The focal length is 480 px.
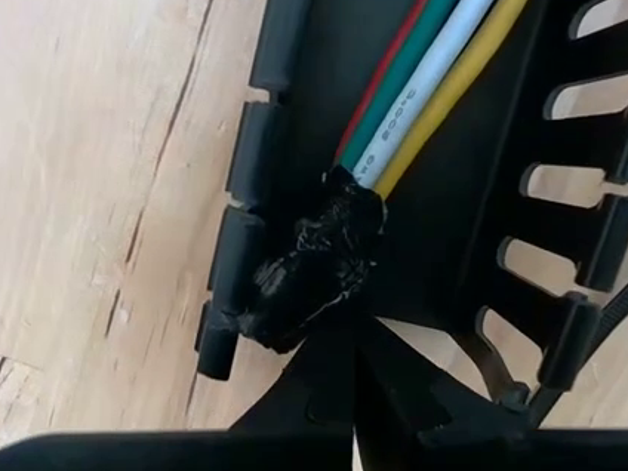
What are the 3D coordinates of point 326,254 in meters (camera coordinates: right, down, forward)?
(0.002, 0.003, 0.088)

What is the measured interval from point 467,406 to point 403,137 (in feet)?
0.167

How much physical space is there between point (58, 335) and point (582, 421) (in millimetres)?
129

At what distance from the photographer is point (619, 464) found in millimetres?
35

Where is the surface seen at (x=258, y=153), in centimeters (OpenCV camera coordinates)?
(-0.9, -1.3, 7.6)

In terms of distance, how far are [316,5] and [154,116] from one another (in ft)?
0.134

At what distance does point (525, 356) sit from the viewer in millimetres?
114

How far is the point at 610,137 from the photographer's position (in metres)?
0.073

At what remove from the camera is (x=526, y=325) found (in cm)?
8.4

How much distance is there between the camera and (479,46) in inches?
3.57

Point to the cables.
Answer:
(430, 82)

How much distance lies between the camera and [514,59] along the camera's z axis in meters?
0.098

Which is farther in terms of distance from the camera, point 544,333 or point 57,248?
point 57,248

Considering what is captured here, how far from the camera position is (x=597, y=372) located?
11.6cm

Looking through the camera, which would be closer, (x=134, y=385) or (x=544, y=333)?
(x=544, y=333)

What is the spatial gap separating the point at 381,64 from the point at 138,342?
0.082m

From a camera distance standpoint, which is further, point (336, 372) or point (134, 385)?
point (134, 385)

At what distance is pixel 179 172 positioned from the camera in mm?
105
